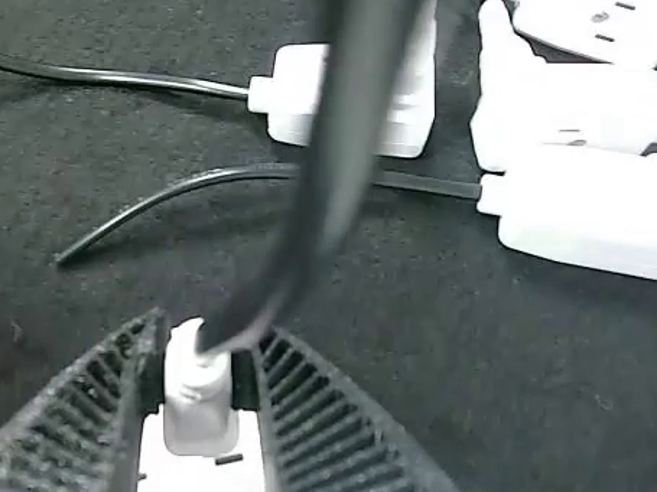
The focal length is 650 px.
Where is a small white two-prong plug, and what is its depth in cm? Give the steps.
Pixel: (198, 414)
Edges: (163, 392), (232, 384)
Size in the image = sqrt((232 - 163)**2 + (392 - 384)**2) = 69 px
True size ~ 1.2 cm
Depth = focal length * true size / size in the image = 650 * 1.2 / 69 = 11.3 cm
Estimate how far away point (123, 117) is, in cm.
21.4
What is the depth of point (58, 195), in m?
0.200
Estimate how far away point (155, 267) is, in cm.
18.8
